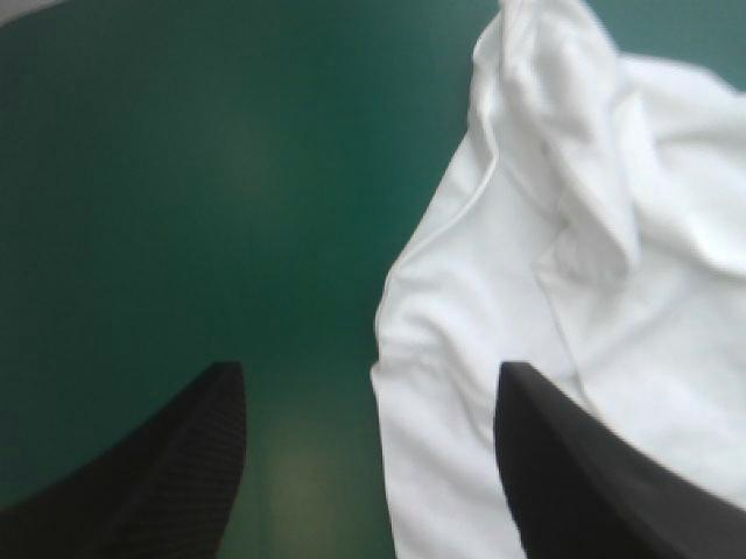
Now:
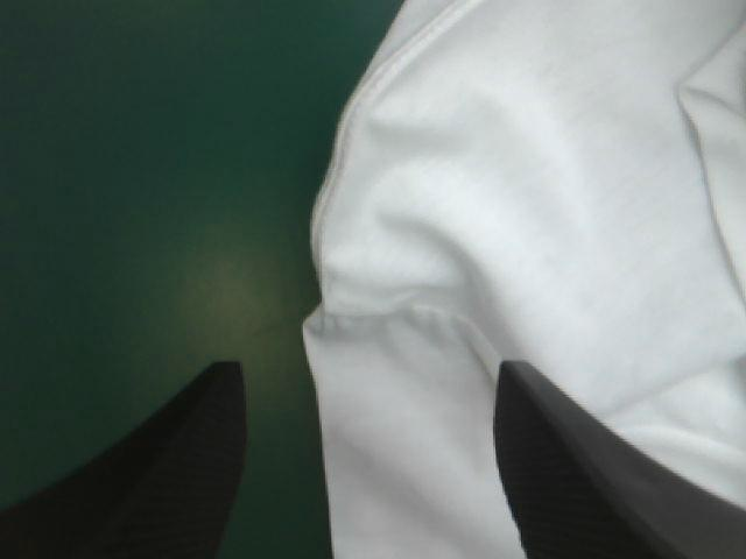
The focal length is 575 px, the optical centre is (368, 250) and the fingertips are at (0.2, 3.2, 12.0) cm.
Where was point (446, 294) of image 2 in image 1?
[435, 349]
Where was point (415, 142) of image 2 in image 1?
[417, 285]
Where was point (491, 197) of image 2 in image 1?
[452, 308]
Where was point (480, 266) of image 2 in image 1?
[450, 338]
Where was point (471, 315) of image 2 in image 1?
[448, 365]
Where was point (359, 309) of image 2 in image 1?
[397, 356]
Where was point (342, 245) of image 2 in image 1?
[388, 326]
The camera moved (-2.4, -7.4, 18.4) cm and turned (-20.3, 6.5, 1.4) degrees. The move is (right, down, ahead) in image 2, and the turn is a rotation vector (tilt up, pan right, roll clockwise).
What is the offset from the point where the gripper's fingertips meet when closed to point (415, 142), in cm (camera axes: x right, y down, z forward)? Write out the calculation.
Same point in image 1: (417, 285)
Lens distortion: small
Corrected for the turn = (417, 285) rotated by (20.3, -6.5, -1.4) degrees = (350, 76)
Disparity in y = 76 − 142 = -66 px
Pixels from centre = 76 − 250 = -174 px
Depth = (focal length × move down − pixels from centre × move ahead) / disparity = (575 × (-7.4) − (-174) × 18.4) / (-66) = (-4255 − (-3201.6)) / (-66) = -1053.4 / (-66) = 16.0 cm
Right of the camera = (x − centre x) × depth / focal length = (415 − 368) × 16.0 / 575 = 1.3 cm
Down from the camera = (y − centre y) × depth / focal length = (142 − 250) × 16.0 / 575 = -3.0 cm
From the fingertips = (right, down, depth) − fingertips = (1.3, -3.0, 16.0) − (0.2, 3.2, 12.0) = (1.1, -6.2, 4.0) cm
Would the fingertips close on that exact spot? no
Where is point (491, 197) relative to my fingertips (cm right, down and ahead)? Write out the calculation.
Same point in image 1: (452, 308)
Lens distortion: small
Corrected for the turn = (452, 308) rotated by (20.3, -6.5, -1.4) degrees = (386, 100)
Disparity in x = 386 − 491 = -105 px
Pixels from centre = 386 − 368 = 18 px
Depth = (focal length × move right − pixels from centre × move ahead) / disparity = (575 × (-2.4) − 18 × 18.4) / (-105) = (-1380 − 331.2) / (-105) = -1711.2 / (-105) = 16.3 cm
Right of the camera = (x − centre x) × depth / focal length = (491 − 368) × 16.3 / 575 = 3.5 cm
Down from the camera = (y − centre y) × depth / focal length = (197 − 250) × 16.3 / 575 = -1.5 cm
From the fingertips = (right, down, depth) − fingertips = (3.5, -1.5, 16.3) − (0.2, 3.2, 12.0) = (3.3, -4.7, 4.3) cm
Would the fingertips close on that exact spot? no
